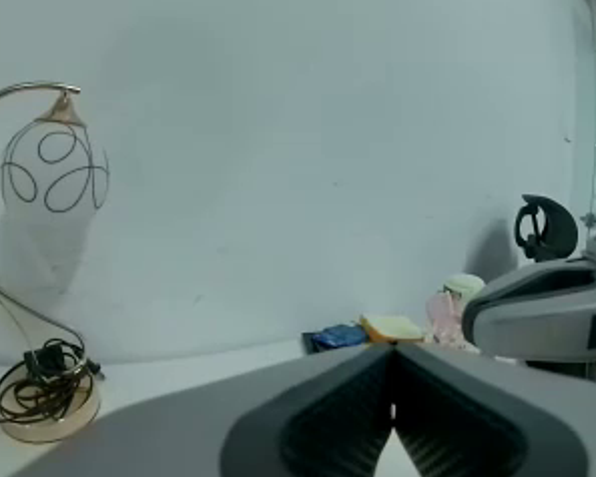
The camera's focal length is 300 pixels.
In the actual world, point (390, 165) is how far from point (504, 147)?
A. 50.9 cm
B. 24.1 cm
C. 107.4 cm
A. 50.9 cm
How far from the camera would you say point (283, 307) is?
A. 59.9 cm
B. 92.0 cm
A. 59.9 cm
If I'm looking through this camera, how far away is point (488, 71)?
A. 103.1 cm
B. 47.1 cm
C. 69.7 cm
C. 69.7 cm
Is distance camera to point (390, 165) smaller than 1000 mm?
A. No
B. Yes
B. Yes
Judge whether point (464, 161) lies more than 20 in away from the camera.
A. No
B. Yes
B. Yes
